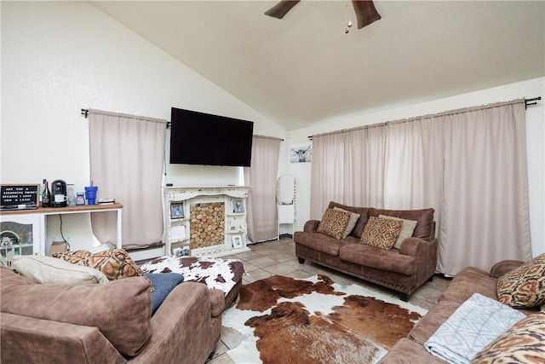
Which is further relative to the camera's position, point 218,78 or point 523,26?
point 218,78

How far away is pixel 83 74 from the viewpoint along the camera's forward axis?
3215 mm

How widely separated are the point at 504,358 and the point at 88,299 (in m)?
1.35

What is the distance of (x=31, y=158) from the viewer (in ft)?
9.59

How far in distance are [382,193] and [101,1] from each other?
183 inches

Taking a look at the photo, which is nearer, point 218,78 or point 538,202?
point 538,202

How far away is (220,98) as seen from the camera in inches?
175

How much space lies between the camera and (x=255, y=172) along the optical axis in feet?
16.0

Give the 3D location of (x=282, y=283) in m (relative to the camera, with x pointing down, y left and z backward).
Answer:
(1.23, -0.12, -3.01)

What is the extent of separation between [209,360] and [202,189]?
8.61 feet

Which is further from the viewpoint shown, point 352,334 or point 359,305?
point 359,305

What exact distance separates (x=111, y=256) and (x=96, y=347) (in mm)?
554

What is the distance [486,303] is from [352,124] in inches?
131

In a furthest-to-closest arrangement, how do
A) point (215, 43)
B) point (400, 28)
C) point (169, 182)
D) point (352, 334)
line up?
1. point (169, 182)
2. point (215, 43)
3. point (400, 28)
4. point (352, 334)

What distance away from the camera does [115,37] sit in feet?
11.3

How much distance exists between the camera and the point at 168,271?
7.65ft

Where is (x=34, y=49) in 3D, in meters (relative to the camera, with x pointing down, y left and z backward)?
(-1.56, 2.82, -2.93)

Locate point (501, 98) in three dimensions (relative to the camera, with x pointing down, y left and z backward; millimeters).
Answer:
(-966, -2647, -2869)

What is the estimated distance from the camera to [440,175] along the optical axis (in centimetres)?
328

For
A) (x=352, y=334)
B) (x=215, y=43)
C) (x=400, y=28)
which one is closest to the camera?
(x=352, y=334)

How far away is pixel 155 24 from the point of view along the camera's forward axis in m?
3.29

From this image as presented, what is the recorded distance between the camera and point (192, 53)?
145 inches

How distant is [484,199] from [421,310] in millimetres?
1561
